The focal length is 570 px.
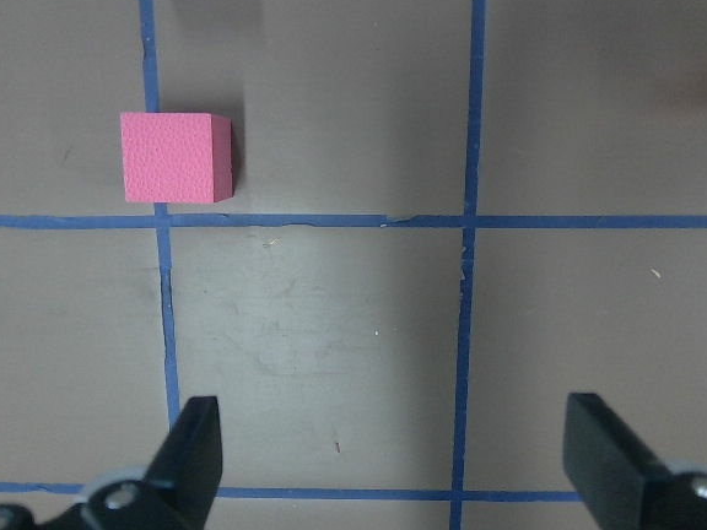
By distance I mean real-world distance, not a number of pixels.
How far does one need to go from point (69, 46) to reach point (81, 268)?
168 millimetres

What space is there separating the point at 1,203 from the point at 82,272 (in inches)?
3.20

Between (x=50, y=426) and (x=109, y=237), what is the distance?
6.95 inches

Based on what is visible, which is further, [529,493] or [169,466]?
[529,493]

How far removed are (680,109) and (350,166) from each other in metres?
0.247

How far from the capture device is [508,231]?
0.445 metres

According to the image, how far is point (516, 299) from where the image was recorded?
0.457m

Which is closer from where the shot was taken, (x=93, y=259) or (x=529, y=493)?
(x=93, y=259)

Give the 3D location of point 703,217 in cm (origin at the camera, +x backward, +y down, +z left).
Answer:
(-44.0, -3.6, -26.9)

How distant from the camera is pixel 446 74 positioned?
42.1cm

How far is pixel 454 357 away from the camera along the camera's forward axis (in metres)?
0.469

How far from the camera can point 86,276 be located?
0.459 metres

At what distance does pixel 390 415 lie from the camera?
0.481m

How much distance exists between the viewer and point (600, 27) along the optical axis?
16.23 inches

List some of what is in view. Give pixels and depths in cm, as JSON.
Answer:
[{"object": "pinkish-red block", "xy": [177, 157], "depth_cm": 37.8}]

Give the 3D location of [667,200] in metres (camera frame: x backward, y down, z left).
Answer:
(-0.438, -0.049, -0.239)

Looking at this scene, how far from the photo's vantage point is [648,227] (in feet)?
1.453
